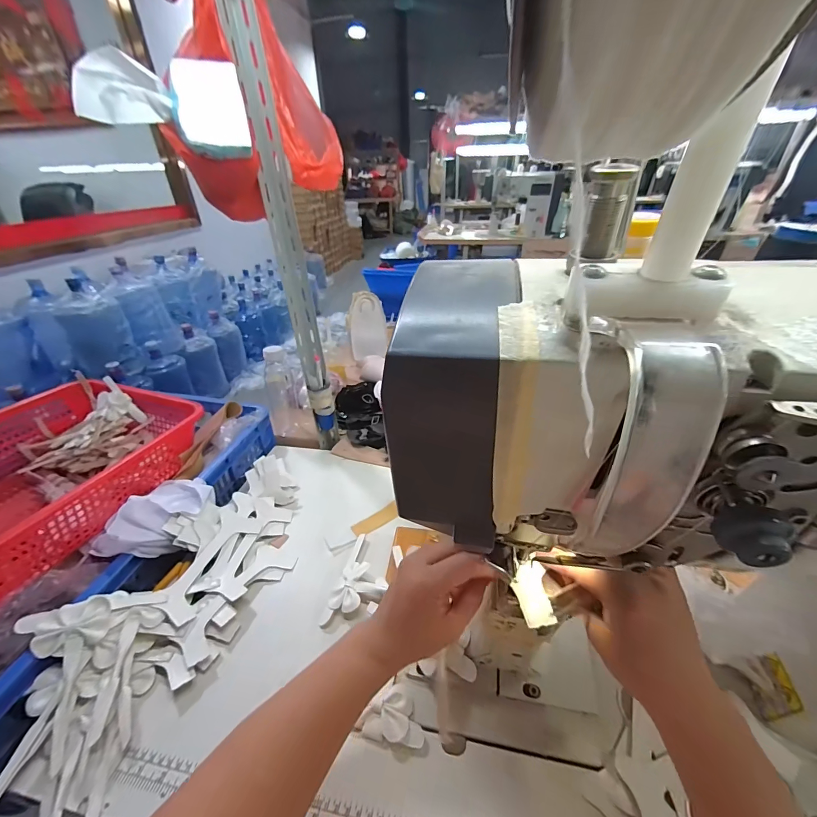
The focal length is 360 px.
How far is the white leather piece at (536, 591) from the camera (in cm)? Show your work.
Opposite edges: (523, 561), (540, 628)
Actual size ≈ 5.5 cm
Size in pixels = √((540 - 523)² + (628 - 561)²) = 69 px
Depth = focal length · actual size / size in pixels = 360 · 5.5 / 69 = 28.7 cm
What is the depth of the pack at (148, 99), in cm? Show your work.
Opposite edges: (71, 90), (246, 115)
Actual size ≈ 20.2 cm
Size in pixels = √((246 - 71)² + (115 - 90)²) = 177 px
Depth = focal length · actual size / size in pixels = 360 · 20.2 / 177 = 41.1 cm
